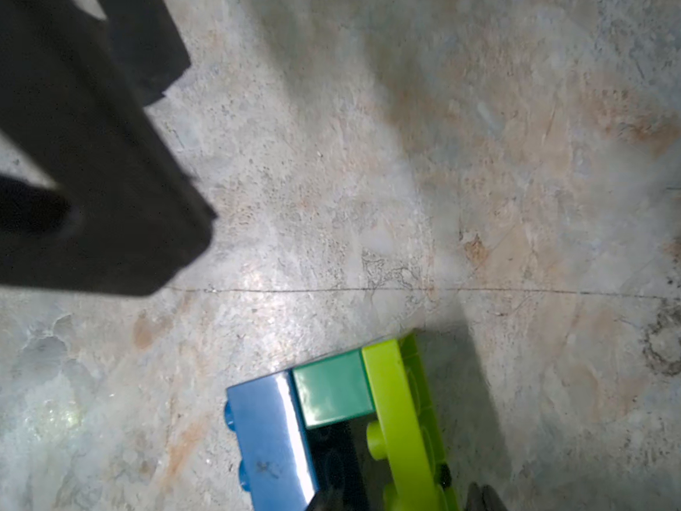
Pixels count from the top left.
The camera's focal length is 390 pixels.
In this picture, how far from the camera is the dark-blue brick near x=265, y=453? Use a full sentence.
Along the camera's viewing axis, the dark-blue brick near x=265, y=453 is 10.5 cm out.
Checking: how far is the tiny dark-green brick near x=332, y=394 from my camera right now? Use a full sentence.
The depth at the tiny dark-green brick near x=332, y=394 is 10.3 cm.
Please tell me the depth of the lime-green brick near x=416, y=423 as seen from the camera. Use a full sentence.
In camera coordinates, the lime-green brick near x=416, y=423 has a depth of 9.3 cm.
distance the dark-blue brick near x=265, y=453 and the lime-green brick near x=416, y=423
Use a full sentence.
Taking depth into account, the dark-blue brick near x=265, y=453 and the lime-green brick near x=416, y=423 are 4.2 cm apart.
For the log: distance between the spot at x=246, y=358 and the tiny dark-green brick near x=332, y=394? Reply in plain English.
Straight-line distance, the spot at x=246, y=358 to the tiny dark-green brick near x=332, y=394: 4.5 cm.
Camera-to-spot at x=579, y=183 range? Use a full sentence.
By my estimate, the spot at x=579, y=183 is 10.9 cm from the camera.
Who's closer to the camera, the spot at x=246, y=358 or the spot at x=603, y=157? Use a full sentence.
In this photo, of the spot at x=246, y=358 and the spot at x=603, y=157, the one closer to the camera is the spot at x=603, y=157.
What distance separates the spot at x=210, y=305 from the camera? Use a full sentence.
From the viewpoint of this photo, the spot at x=210, y=305 is 14.3 cm away.
